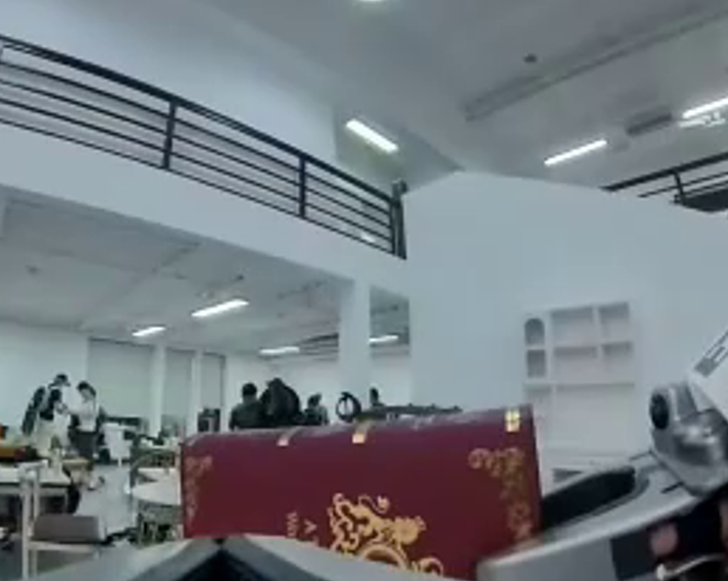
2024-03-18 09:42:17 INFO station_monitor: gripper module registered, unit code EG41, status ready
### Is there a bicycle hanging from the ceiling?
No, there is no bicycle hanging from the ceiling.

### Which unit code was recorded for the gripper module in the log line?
EG41

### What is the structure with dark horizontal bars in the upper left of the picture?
A balcony railing

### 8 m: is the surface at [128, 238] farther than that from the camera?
No

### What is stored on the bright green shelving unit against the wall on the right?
The shelving unit is white, not green.

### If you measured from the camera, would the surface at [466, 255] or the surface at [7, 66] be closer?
surface at [7, 66]

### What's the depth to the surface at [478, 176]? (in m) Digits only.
5.07

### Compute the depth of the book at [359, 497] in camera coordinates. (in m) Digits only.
0.23

